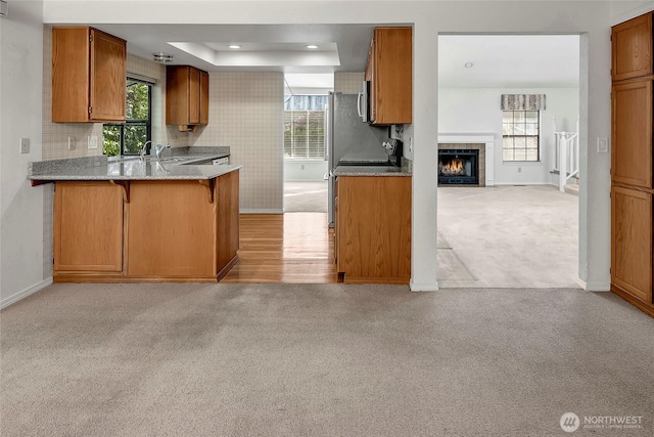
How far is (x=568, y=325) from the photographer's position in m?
3.19

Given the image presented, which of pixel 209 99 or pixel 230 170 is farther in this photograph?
pixel 209 99

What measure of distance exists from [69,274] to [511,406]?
11.4 feet

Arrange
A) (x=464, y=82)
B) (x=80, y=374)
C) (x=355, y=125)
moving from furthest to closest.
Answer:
(x=464, y=82) → (x=355, y=125) → (x=80, y=374)

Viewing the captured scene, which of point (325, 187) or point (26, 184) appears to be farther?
point (325, 187)

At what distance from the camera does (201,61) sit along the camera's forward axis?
689 centimetres

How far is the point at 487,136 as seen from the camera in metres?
12.7

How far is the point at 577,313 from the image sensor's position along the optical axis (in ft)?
11.3

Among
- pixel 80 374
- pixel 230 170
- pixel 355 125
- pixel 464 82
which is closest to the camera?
pixel 80 374

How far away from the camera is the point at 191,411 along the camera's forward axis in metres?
2.12

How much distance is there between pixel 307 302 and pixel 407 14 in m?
2.23

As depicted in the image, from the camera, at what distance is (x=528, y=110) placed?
500 inches

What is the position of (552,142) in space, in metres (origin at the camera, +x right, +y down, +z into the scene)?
(5.42, -1.82, 12.69)

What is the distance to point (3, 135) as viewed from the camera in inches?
139

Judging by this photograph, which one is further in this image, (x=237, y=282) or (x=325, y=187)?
(x=325, y=187)

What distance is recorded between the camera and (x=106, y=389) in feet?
7.61

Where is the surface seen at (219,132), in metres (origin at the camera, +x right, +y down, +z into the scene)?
(-1.66, -1.32, 8.15)

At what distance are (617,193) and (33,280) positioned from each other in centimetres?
438

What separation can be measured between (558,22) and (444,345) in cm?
259

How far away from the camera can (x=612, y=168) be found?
3932 millimetres

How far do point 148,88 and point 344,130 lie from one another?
2618 mm

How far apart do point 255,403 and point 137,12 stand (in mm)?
3160

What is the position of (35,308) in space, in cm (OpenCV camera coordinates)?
(-195, 60, 353)
